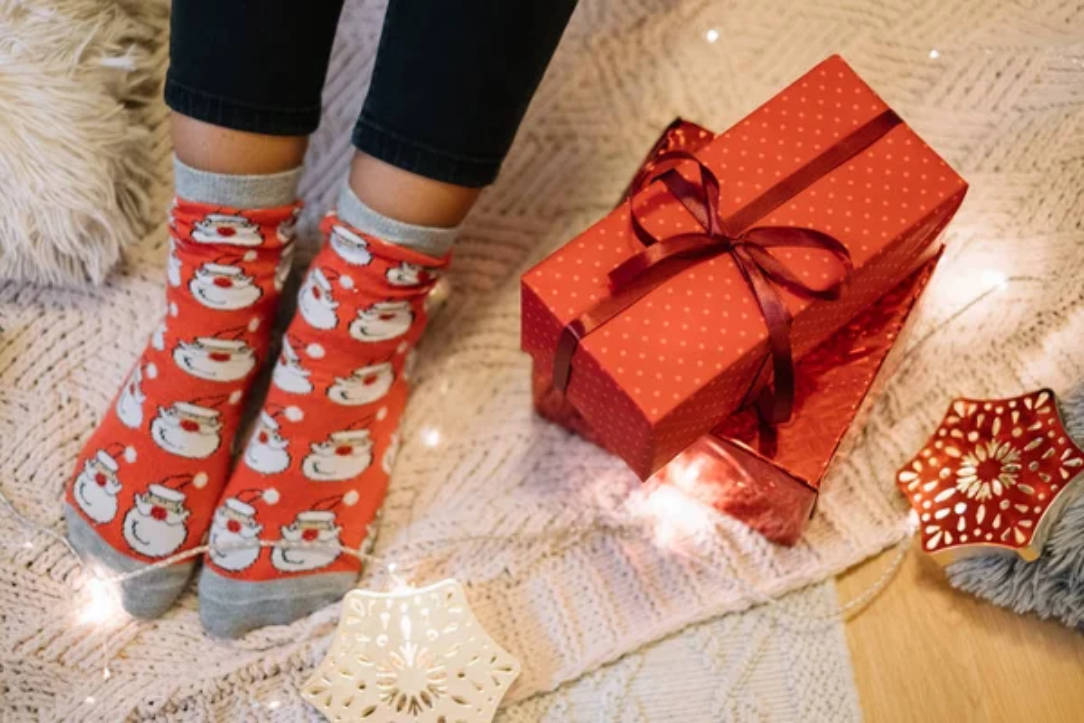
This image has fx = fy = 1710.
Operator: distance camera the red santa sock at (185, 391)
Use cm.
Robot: It's 107.7 centimetres away.
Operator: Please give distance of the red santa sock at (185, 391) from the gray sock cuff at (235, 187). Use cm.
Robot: That's roughly 13.6 centimetres.
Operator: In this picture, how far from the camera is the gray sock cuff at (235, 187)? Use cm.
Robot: That's 103.8 centimetres.
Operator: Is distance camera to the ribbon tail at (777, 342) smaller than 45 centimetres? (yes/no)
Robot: no
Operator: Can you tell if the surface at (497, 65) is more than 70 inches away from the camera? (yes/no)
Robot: no
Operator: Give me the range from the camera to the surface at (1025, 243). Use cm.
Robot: 117.5 centimetres from the camera.
